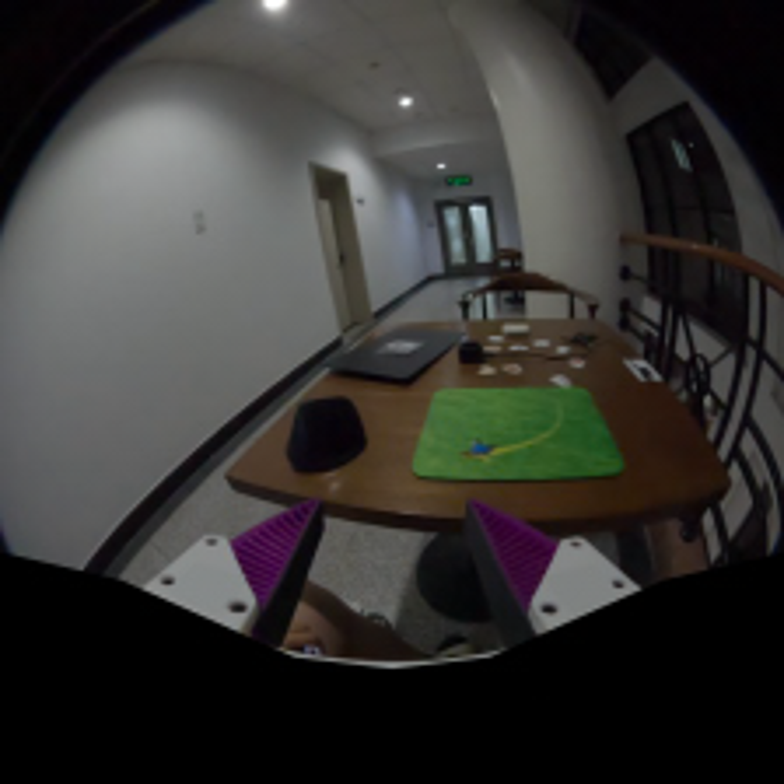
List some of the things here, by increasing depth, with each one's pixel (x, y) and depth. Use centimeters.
black cap: [327, 435]; 37.4 cm
green mat: [470, 432]; 39.2 cm
small black box: [470, 351]; 58.4 cm
black laptop: [404, 355]; 65.6 cm
white card: [397, 348]; 69.6 cm
wooden chair: [512, 281]; 135.4 cm
wooden chair: [509, 260]; 417.2 cm

